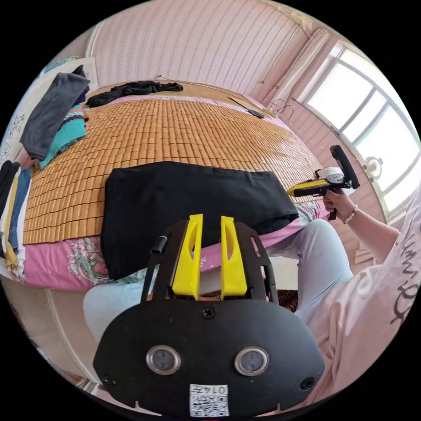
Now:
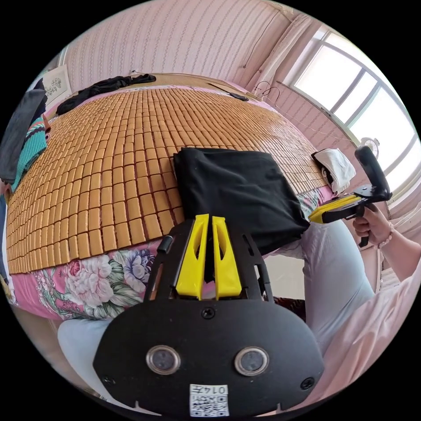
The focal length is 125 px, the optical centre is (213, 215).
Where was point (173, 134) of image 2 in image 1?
[206, 148]
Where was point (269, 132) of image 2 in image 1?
[279, 150]
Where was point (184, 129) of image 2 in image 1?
[214, 145]
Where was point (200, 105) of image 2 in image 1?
[224, 122]
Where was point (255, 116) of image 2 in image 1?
[269, 135]
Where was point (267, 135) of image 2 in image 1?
[277, 153]
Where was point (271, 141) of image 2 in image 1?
[280, 159]
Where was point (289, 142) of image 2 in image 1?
[296, 159]
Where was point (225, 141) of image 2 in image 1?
[244, 157]
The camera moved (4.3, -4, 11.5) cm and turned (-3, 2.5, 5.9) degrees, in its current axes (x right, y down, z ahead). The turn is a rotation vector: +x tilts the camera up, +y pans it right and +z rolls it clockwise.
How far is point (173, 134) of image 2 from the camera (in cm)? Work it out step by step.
Match in image 1: (206, 148)
Lens distortion: too large to triangulate
Estimated depth ≈ 30.2 cm
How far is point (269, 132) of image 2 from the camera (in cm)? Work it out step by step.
Match in image 1: (279, 150)
Lens distortion: too large to triangulate
Estimated depth ≈ 53.7 cm
